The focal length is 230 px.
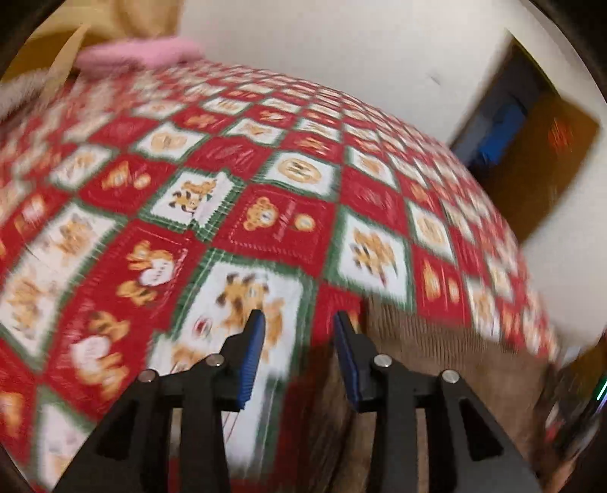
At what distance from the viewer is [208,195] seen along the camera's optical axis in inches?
8.03

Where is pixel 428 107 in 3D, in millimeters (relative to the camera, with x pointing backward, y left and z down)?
(-1406, -1103, -1263)

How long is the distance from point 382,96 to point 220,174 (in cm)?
186.0

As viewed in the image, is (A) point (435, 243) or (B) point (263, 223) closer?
(B) point (263, 223)

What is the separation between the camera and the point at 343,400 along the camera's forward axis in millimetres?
120

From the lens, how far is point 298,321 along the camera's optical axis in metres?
0.15

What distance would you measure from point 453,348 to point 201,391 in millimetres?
206

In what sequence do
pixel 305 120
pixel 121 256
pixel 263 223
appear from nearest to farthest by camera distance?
pixel 121 256 → pixel 263 223 → pixel 305 120

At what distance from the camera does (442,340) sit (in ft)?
0.56

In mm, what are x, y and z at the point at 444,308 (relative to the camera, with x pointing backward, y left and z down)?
(-204, -154, 53)

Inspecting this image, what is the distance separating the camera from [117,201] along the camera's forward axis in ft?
0.56

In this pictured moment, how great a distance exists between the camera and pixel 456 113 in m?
1.36

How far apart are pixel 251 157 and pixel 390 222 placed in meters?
0.18

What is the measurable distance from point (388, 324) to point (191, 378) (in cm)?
14.6

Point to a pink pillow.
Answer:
(140, 57)

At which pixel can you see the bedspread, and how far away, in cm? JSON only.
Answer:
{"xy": [288, 228], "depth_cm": 20.1}

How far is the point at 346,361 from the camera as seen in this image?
0.280 ft

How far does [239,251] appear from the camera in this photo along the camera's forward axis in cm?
17.3

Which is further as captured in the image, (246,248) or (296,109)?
(296,109)
